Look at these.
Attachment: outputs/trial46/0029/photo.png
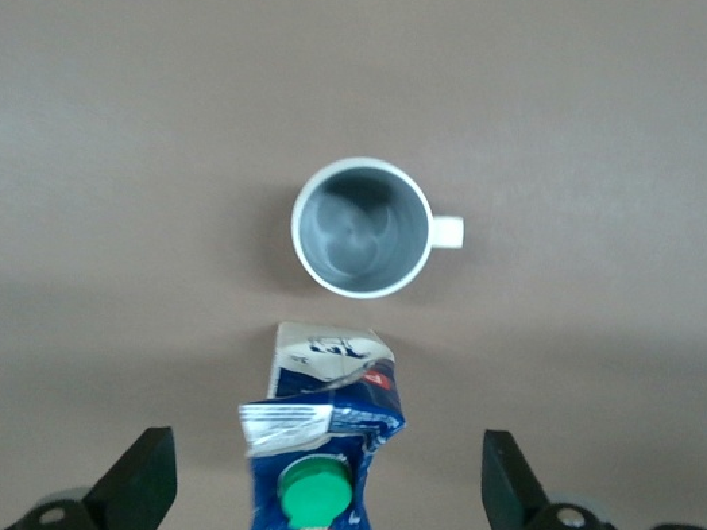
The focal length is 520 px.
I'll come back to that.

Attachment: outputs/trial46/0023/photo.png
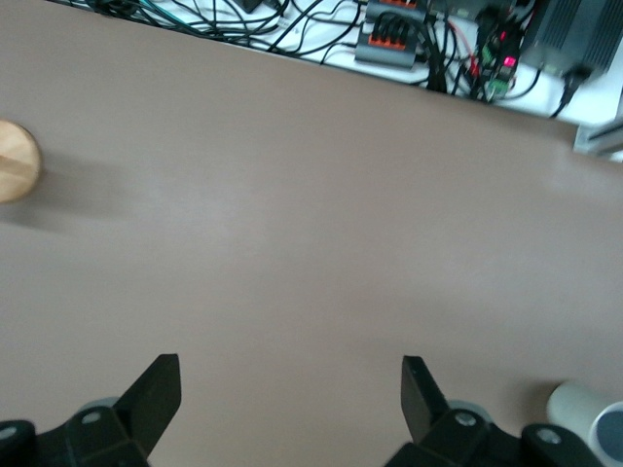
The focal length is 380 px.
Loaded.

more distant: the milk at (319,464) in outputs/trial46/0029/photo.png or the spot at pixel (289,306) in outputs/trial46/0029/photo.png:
spot at pixel (289,306) in outputs/trial46/0029/photo.png
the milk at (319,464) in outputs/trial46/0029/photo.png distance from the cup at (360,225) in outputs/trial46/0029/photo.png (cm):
21.2
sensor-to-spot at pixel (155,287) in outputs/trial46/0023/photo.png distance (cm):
58.7
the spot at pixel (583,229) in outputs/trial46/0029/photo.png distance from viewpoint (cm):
40.9
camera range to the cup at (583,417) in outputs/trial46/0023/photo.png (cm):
50.5
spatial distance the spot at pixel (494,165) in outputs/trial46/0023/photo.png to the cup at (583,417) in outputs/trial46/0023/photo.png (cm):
37.6
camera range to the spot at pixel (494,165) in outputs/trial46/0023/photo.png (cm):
59.3
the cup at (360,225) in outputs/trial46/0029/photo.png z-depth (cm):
39.4
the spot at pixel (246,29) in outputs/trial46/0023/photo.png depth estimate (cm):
59.6
